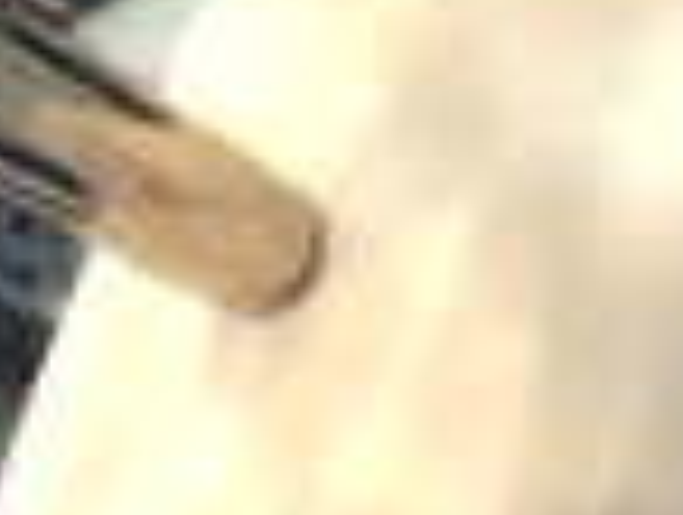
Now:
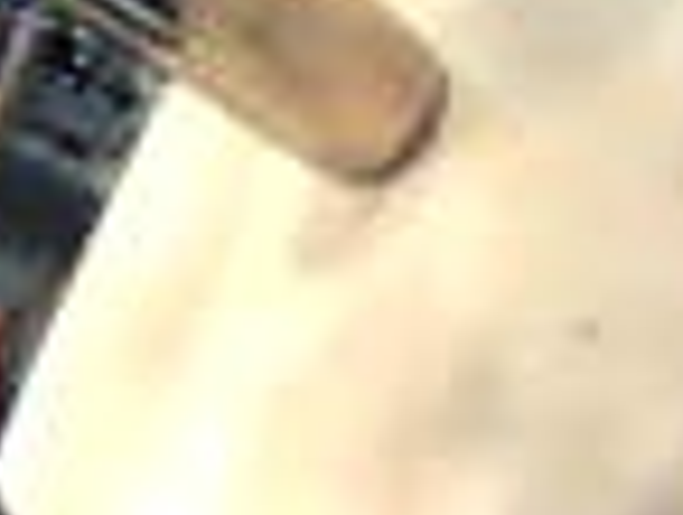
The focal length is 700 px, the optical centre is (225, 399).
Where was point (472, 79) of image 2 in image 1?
[355, 215]
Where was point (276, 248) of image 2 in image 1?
[191, 381]
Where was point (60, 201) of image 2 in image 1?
[10, 330]
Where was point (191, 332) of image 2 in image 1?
[133, 457]
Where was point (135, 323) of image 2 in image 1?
[84, 451]
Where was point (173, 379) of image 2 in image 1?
[120, 501]
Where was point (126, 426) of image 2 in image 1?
out of view
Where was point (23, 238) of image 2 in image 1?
out of view
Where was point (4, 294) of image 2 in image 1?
out of view
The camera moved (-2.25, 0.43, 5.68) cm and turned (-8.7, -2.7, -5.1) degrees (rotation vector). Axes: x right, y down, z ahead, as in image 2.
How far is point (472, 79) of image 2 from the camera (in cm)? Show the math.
In image 1: (355, 215)
Lens distortion: too large to triangulate
Depth ≈ 36.7 cm
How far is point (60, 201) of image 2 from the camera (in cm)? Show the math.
In image 1: (10, 330)
Lens distortion: too large to triangulate
Depth ≈ 236.9 cm
